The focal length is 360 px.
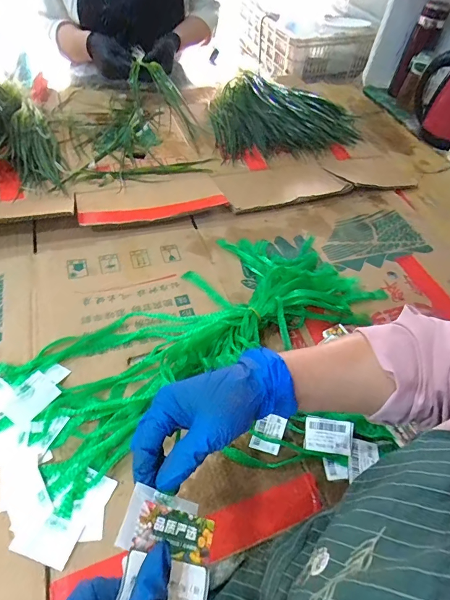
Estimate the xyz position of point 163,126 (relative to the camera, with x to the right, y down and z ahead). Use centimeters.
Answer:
(-15.4, -43.4, 89.6)

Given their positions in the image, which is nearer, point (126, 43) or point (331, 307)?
point (331, 307)

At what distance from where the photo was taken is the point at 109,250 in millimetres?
638

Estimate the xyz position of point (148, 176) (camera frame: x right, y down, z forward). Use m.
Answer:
(-0.170, -0.272, 0.789)

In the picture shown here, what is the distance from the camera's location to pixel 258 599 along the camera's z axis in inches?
12.47

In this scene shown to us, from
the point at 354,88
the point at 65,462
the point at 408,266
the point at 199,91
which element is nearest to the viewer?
the point at 65,462

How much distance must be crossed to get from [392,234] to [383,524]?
647 millimetres

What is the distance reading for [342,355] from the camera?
13.07 inches

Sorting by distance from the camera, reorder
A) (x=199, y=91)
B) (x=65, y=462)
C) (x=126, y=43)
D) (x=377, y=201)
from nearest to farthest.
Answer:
(x=65, y=462) → (x=377, y=201) → (x=126, y=43) → (x=199, y=91)

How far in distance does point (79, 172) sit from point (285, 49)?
0.804 meters

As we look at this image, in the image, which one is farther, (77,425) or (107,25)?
(107,25)

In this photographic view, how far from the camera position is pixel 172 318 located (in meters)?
0.539

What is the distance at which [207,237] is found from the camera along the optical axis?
69.1 cm

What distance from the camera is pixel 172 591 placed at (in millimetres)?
229

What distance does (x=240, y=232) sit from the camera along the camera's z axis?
2.336 ft

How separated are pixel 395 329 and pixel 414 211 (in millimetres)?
575

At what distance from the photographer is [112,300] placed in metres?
0.575

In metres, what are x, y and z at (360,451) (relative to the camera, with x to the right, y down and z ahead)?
(0.172, 0.191, 0.453)

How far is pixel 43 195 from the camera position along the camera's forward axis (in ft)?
2.344

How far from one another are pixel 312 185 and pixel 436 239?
0.952 ft

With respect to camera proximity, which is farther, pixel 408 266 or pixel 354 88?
pixel 354 88

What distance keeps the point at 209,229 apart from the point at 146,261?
146 mm

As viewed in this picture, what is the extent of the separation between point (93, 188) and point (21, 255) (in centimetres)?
21.5
